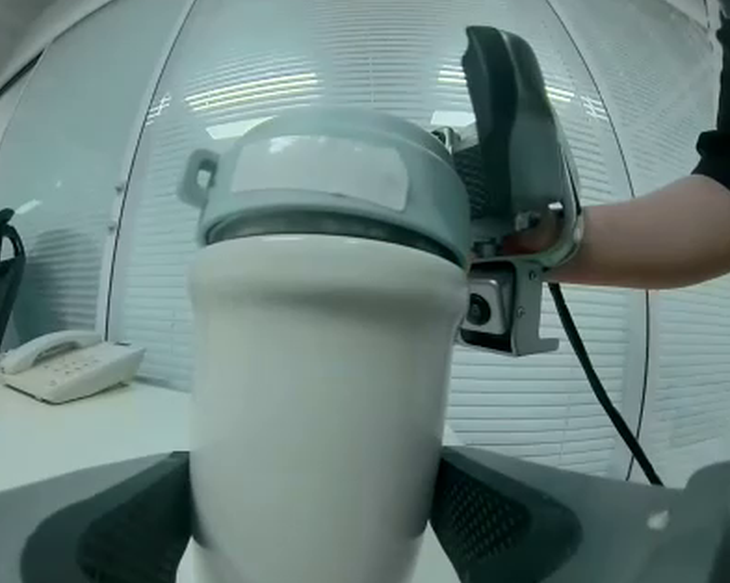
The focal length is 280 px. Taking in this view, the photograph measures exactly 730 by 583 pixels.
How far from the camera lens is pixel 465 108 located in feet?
1.70

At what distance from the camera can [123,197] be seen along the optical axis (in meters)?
0.46

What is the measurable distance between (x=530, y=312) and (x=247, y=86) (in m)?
0.70

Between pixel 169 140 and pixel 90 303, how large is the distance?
42.3 centimetres

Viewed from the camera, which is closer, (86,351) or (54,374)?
(54,374)

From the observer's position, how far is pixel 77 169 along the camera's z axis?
0.49 metres

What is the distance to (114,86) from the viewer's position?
0.53 meters

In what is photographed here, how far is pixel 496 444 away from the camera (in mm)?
432

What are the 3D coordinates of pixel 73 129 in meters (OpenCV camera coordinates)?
(-0.851, -0.539, 0.517)

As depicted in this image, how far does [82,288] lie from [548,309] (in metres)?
0.97

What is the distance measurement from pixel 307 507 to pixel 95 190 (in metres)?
0.83

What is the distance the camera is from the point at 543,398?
0.44 metres

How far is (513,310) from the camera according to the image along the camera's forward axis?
0.453ft

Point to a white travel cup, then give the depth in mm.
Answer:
[322, 465], 46 mm

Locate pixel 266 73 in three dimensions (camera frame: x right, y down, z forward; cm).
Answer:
(-19.9, -50.3, 53.0)

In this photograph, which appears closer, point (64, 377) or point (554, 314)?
point (64, 377)

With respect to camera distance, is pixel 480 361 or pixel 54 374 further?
pixel 480 361

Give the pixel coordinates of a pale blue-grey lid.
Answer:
(331, 192)

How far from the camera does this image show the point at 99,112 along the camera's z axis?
52.0 centimetres
